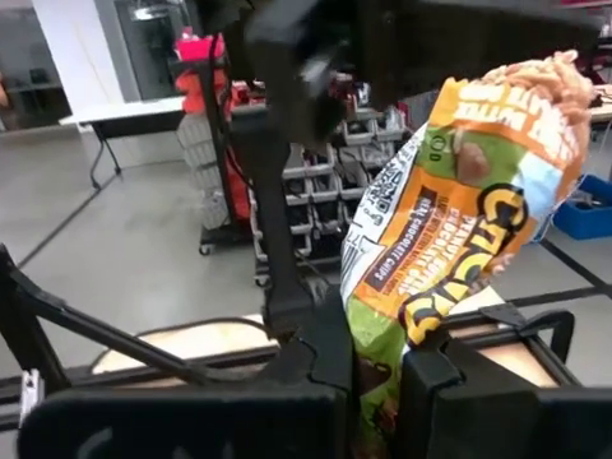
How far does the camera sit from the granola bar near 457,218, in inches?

roughly 3.1in

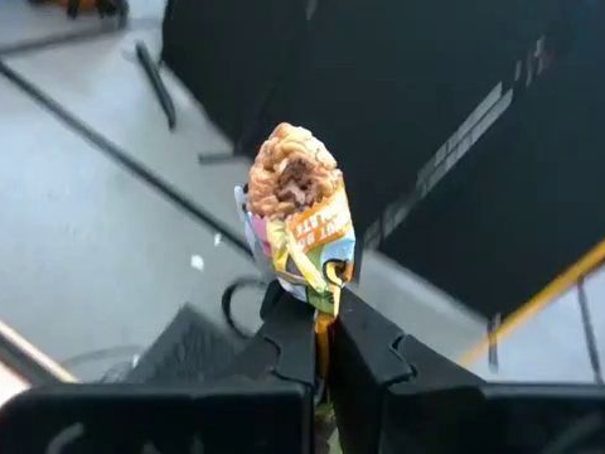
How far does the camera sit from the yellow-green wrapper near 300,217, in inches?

roughly 3.6in

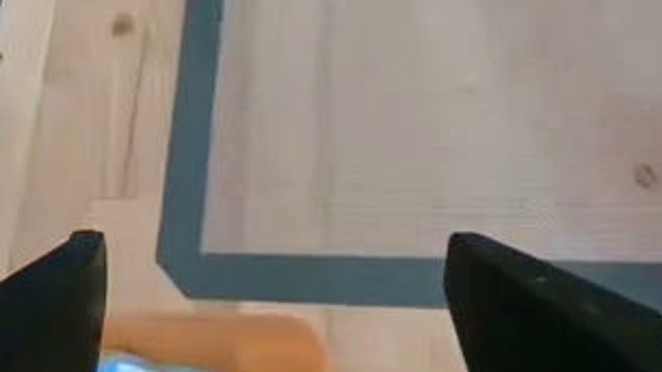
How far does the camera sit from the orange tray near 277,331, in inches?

roughly 14.1in

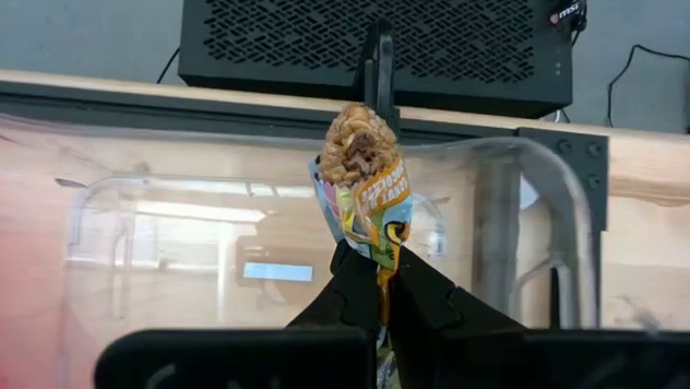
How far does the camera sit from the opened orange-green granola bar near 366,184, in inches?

roughly 3.5in

